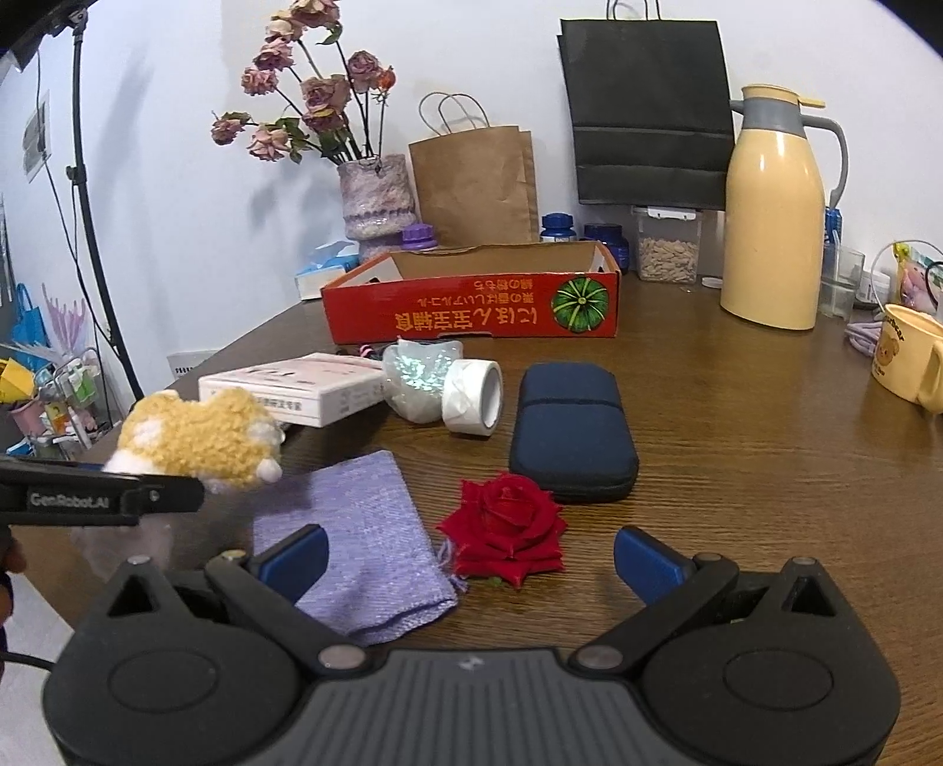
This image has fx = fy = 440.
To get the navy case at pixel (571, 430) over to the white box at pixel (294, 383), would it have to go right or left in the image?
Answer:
Left.
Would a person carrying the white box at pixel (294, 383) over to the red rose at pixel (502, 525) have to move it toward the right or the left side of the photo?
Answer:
Right.
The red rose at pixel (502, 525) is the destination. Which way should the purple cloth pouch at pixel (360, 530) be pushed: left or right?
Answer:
Right.
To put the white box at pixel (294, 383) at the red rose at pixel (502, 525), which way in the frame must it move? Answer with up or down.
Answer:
Down.
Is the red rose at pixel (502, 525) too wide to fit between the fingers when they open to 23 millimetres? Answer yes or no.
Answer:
Yes.
